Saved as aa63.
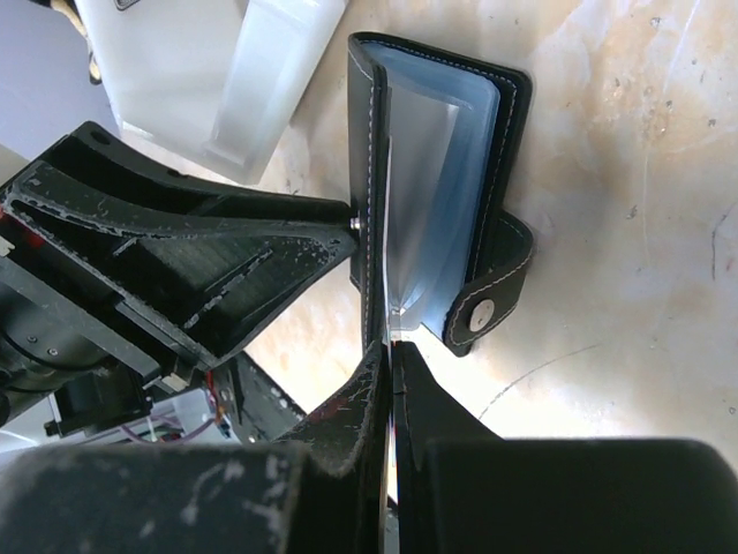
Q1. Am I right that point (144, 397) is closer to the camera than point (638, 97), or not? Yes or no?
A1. no

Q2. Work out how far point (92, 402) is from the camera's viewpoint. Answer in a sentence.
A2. From where the picture was taken, point (92, 402) is about 45.7 centimeters away.

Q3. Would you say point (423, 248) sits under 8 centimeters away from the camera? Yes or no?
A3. no

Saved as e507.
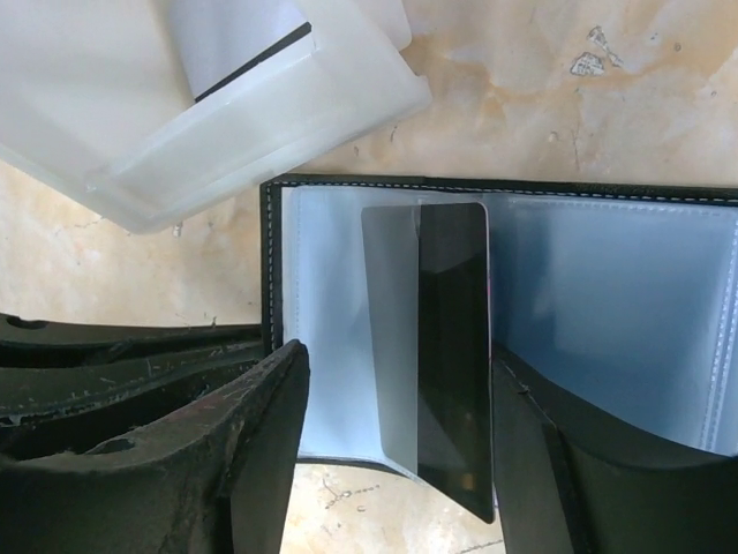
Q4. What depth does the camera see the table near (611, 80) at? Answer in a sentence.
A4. The estimated depth of the table near (611, 80) from the camera is 12.0 centimeters.

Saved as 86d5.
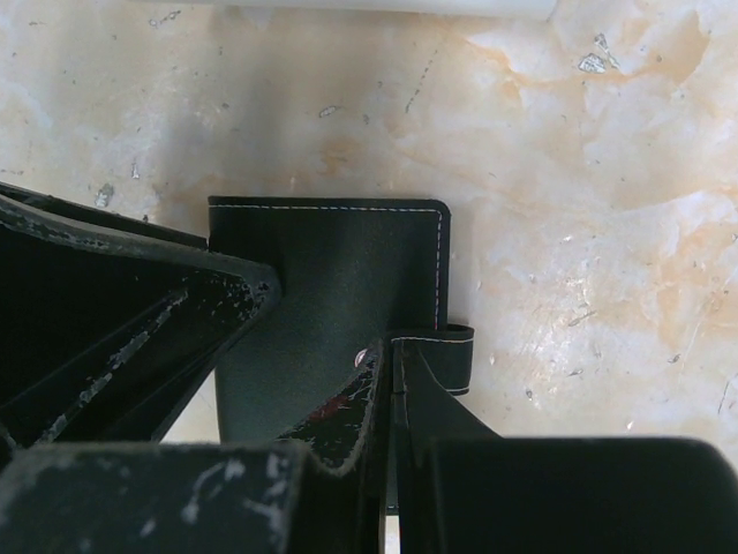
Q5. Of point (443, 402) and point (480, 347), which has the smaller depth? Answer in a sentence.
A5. Between point (443, 402) and point (480, 347), the one closer to the camera is point (443, 402).

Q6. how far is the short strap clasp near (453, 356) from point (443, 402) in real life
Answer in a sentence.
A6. A straight line from point (443, 402) to the short strap clasp near (453, 356) would be 7.0 centimeters long.

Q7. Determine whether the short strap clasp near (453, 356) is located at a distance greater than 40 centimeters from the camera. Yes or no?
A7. no

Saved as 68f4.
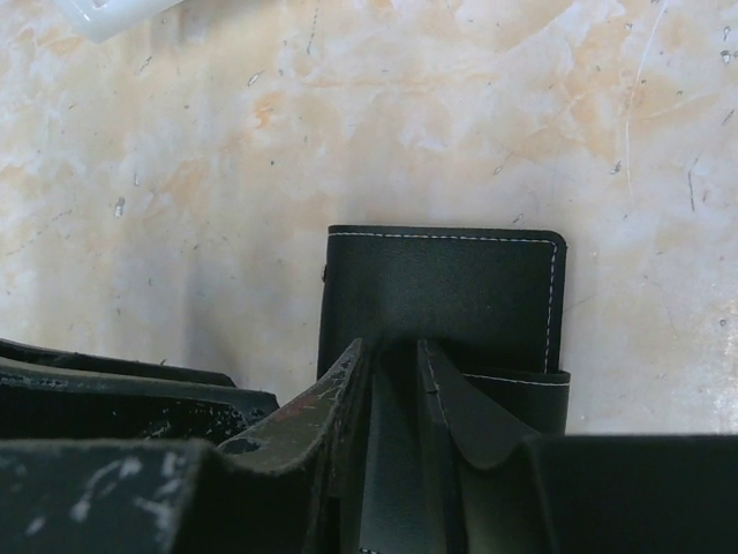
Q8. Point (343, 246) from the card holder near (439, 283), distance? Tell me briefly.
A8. Point (343, 246) and the card holder near (439, 283) are 3.7 centimeters apart.

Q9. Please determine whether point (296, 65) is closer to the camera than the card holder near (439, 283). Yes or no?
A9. no

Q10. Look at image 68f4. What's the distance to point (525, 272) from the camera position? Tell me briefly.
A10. Point (525, 272) sits 14.8 centimeters from the camera.

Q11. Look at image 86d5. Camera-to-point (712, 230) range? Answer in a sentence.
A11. Relative to the camera, point (712, 230) sits at a depth of 15.3 centimeters.

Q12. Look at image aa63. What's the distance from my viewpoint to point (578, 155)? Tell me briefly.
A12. From the lens, point (578, 155) is about 13.2 centimeters away.

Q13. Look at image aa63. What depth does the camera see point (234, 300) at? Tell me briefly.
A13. The distance between the lens and point (234, 300) is 21.5 centimeters.

